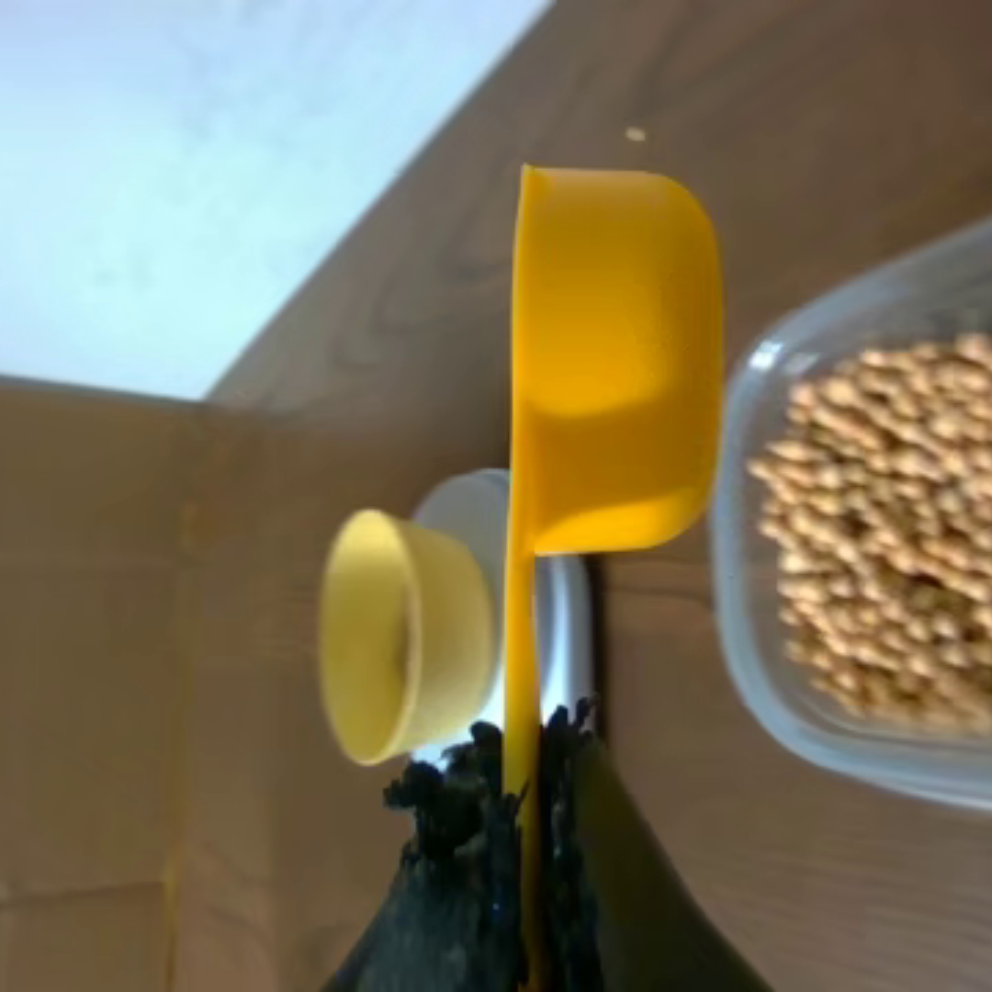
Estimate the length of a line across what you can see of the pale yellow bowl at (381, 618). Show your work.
Physical span ≈ 10.0 cm
Edge pixels: (406, 522), (406, 750)
Span in the image = 750 - 522 = 228 px
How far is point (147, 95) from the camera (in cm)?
57.3
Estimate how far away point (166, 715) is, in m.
1.114
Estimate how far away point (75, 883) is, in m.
1.037
